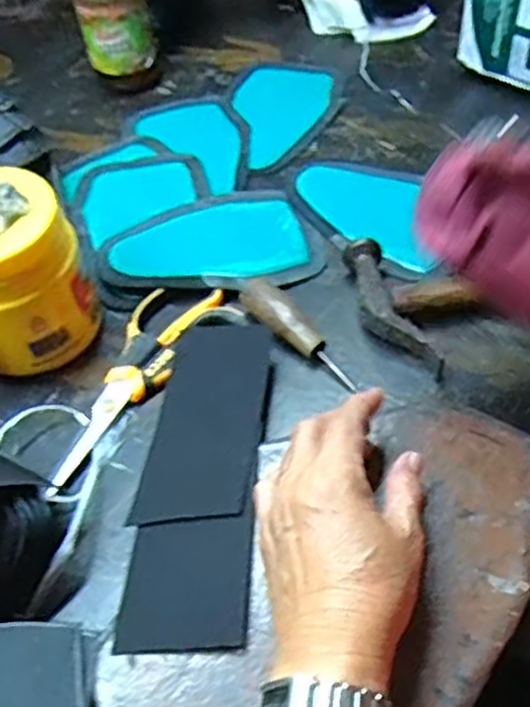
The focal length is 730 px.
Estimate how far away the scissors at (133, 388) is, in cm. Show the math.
Edge pixels: (198, 302), (53, 499)
Physical size parallel to the image plane: about 16.0 cm
Size in the image = sqrt((198 - 53)^2 + (499 - 302)^2) = 245 px
Distance from the camera = focal length * physical size / size in the image = 730 * 16.0 / 245 = 47.7 cm
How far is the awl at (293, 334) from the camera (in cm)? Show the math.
Edge pixels: (239, 288), (358, 388)
Physical size parallel to the image plane: about 10.3 cm
Size in the image = sqrt((358 - 239)^2 + (388 - 288)^2) = 155 px
Distance from the camera = focal length * physical size / size in the image = 730 * 10.3 / 155 = 48.5 cm
